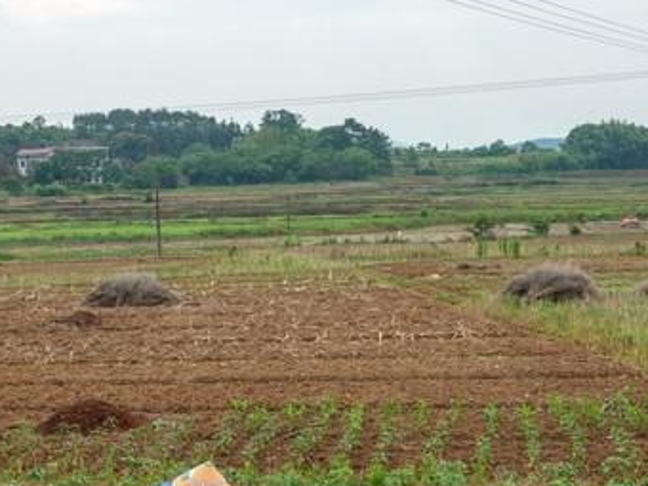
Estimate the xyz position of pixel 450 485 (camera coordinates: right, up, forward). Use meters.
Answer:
(1.12, -2.14, 10.09)

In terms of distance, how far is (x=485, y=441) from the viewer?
12.6 m

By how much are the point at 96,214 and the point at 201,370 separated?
45904 mm

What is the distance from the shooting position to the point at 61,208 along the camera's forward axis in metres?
66.5

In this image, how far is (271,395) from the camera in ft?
51.9

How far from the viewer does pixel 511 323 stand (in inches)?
907

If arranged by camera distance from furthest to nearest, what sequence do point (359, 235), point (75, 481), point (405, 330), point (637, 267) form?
point (359, 235) → point (637, 267) → point (405, 330) → point (75, 481)

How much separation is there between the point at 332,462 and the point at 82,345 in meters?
10.0

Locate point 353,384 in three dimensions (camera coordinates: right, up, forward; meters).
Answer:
(0.43, -2.05, 16.64)

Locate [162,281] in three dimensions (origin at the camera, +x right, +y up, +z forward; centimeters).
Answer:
(-462, -110, 3298)

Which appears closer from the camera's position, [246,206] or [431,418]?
[431,418]

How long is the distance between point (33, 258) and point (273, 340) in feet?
81.5

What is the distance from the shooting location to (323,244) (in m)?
44.7

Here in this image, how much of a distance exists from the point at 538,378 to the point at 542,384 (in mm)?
489

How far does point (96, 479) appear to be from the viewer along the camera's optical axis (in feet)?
37.7

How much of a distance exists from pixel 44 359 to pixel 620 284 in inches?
634

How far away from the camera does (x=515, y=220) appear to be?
2194 inches

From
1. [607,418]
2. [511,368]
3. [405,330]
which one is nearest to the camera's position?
[607,418]

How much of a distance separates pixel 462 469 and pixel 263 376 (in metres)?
6.43

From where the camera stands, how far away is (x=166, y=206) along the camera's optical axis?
68313mm

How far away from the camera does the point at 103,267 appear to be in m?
39.1

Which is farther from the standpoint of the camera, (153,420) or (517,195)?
(517,195)

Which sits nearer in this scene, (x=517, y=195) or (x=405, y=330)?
(x=405, y=330)
